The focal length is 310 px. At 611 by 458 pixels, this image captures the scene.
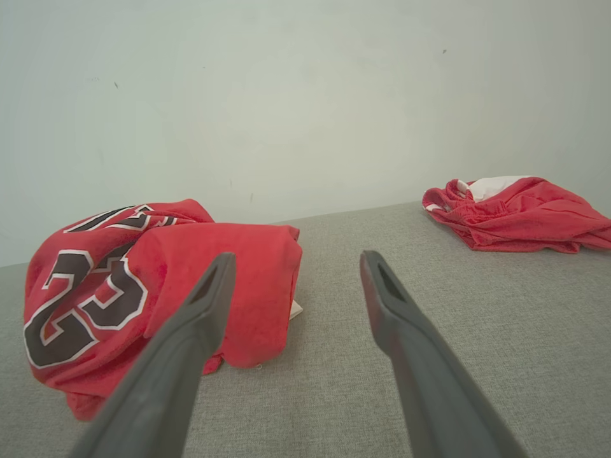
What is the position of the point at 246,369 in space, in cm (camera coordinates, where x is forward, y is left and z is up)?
(22.2, 4.4, -10.4)

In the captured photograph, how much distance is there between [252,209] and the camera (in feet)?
2.154

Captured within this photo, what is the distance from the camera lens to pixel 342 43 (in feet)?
1.795

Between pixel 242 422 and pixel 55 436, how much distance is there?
135mm

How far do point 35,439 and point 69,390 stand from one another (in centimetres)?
4.7

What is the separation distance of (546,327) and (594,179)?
59.7cm

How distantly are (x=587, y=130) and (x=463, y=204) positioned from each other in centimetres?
47.8

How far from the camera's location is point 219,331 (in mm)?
86

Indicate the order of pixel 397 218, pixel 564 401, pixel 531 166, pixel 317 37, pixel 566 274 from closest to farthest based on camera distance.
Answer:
pixel 564 401, pixel 566 274, pixel 397 218, pixel 317 37, pixel 531 166

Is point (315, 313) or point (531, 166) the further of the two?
point (531, 166)

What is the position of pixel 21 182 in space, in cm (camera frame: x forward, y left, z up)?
(64.3, 59.4, 9.7)

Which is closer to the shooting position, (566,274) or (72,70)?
(566,274)

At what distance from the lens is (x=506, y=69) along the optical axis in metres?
0.552

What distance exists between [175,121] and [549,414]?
25.72 inches

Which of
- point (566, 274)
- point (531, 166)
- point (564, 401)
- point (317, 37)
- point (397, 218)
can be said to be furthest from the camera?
point (531, 166)

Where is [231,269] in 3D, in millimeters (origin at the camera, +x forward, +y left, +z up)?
(104, 25, -14)

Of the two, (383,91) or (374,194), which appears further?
(374,194)

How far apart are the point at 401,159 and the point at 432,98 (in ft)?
0.385

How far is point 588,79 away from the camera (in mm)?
551

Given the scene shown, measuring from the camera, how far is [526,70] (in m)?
0.551

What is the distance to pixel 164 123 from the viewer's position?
0.597m

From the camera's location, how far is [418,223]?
39.7 centimetres

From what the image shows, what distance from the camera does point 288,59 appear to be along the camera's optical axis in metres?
0.557
